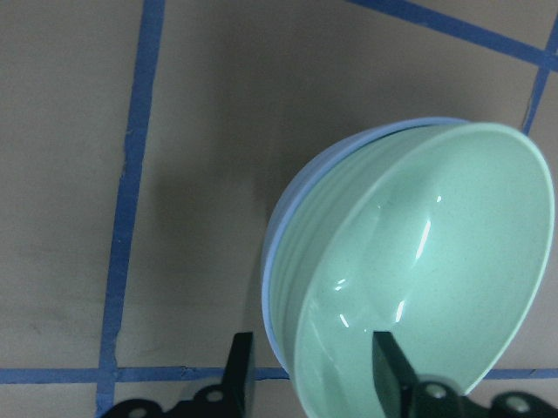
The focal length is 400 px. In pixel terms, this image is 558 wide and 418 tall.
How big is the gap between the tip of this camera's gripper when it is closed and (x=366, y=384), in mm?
71

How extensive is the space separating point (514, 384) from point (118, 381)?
0.320m

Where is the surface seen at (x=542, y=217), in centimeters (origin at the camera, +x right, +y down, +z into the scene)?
(12.9, 0.3, 19.9)

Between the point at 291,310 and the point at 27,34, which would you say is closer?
the point at 291,310

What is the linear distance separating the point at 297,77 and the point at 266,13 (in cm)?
3.6

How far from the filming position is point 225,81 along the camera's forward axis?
21.1 cm

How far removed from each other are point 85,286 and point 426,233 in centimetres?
19.9

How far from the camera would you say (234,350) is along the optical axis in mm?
135

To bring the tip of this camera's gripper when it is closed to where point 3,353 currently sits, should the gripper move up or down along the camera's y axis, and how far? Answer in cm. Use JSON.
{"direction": "down", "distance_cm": 2.1}

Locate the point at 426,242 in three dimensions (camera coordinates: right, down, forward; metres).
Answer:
(0.089, 0.020, 0.248)

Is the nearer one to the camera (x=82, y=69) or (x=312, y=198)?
(x=312, y=198)

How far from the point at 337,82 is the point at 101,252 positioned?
0.526ft

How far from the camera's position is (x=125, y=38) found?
193 millimetres

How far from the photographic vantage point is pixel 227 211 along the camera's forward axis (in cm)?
23.1

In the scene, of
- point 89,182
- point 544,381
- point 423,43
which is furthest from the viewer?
point 544,381

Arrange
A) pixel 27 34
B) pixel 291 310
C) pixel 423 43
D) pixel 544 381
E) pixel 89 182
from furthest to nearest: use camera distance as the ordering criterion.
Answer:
pixel 544 381 → pixel 423 43 → pixel 89 182 → pixel 27 34 → pixel 291 310

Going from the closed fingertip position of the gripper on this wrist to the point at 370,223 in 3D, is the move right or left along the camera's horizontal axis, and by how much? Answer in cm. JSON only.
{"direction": "right", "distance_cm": 4.1}

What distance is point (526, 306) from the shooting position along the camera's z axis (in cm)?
21.3

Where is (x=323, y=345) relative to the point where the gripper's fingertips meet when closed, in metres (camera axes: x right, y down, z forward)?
(0.011, 0.017, 0.063)

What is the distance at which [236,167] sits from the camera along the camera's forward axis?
22.5cm

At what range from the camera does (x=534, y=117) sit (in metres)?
0.272

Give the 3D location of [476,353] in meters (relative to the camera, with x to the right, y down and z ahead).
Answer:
(0.106, 0.078, 0.220)

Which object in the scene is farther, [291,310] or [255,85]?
[255,85]

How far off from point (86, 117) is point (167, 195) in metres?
0.055

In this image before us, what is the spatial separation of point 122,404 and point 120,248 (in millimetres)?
126

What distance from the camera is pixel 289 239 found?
0.163 m

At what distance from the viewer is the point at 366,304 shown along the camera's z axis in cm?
24.8
